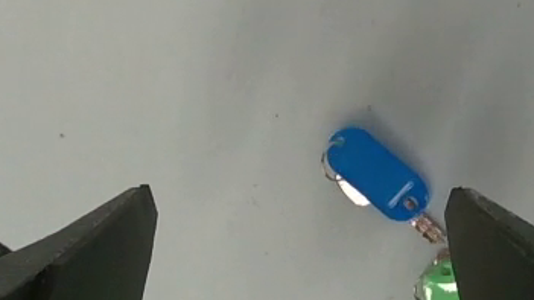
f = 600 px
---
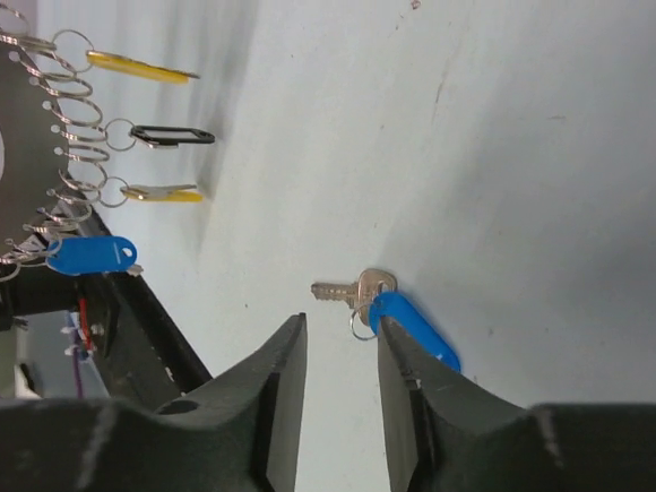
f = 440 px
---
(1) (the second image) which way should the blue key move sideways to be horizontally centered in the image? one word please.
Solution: right
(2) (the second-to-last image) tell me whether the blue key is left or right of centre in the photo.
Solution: right
